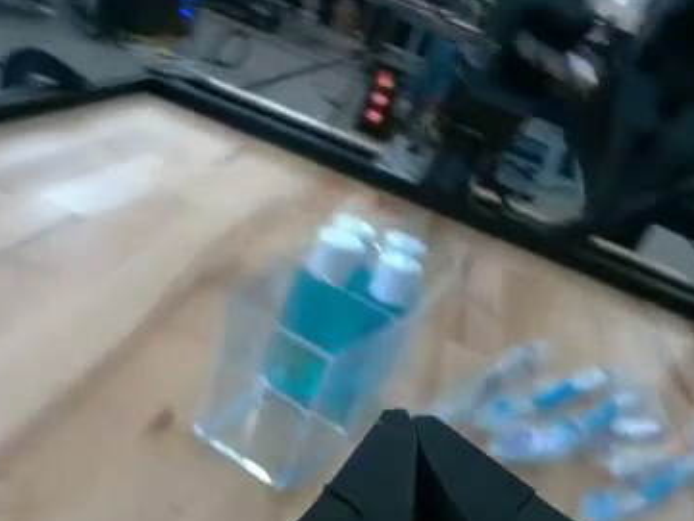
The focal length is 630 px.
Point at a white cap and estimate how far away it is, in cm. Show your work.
Pixel: (396, 273)
Edge pixels: (388, 305), (404, 255)
Size in the image = sqrt((404 - 388)**2 + (305 - 255)**2) = 52 px
Real size ~ 2.4 cm
Depth = focal length * real size / size in the image = 630 * 2.4 / 52 = 29.1 cm
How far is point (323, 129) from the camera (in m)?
0.66
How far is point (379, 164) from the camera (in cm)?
62.8
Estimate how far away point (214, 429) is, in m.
0.27
